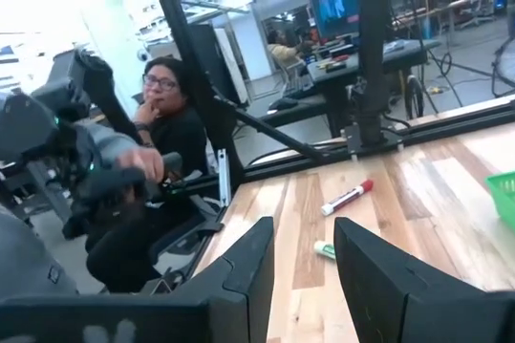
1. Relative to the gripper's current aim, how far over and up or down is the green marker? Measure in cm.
6.3 cm right, 21.3 cm down.
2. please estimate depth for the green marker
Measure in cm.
About 46.8 cm.
